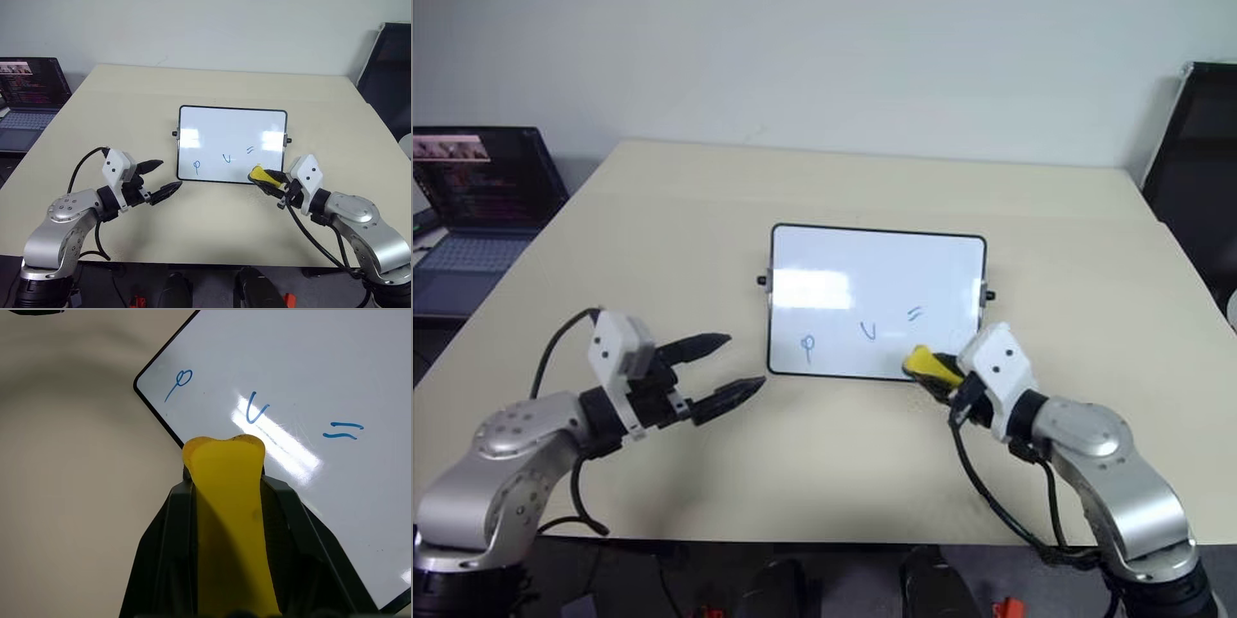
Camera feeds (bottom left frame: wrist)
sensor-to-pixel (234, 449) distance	9.9 cm
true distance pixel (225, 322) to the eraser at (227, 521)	21.4 cm
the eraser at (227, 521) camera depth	8.9 cm
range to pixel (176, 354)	25.4 cm
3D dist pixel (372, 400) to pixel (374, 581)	11.6 cm
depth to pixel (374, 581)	14.9 cm
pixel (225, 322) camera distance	23.7 cm
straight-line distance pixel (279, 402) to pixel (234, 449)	11.7 cm
